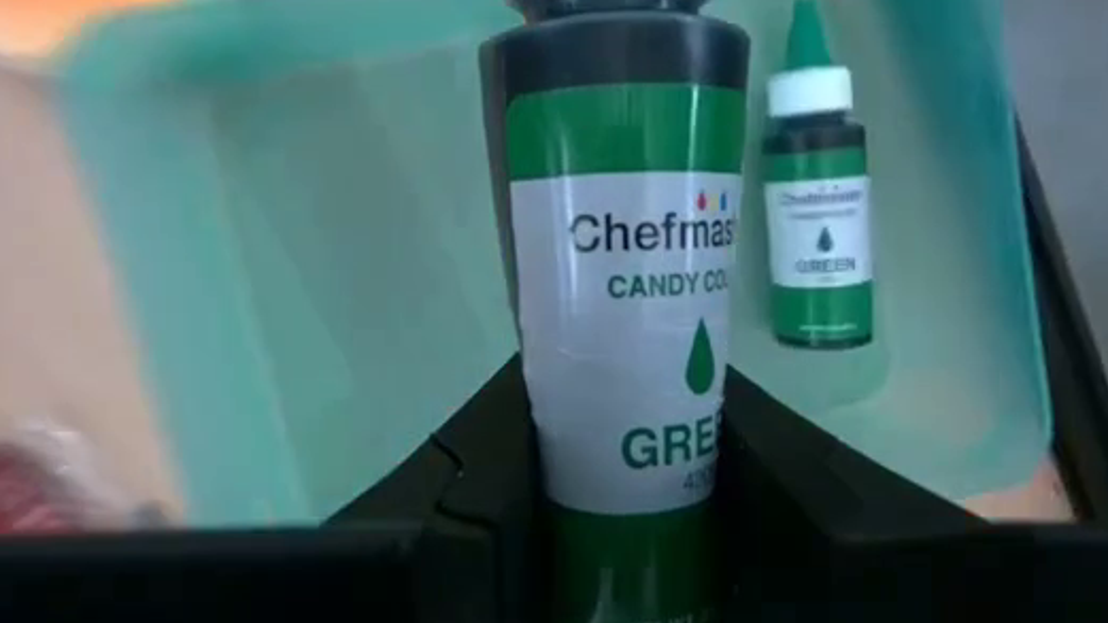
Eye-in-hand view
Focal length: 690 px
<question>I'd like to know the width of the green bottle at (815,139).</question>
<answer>3.4 cm</answer>
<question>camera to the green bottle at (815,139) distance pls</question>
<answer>22.6 cm</answer>
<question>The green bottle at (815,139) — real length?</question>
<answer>12.0 cm</answer>
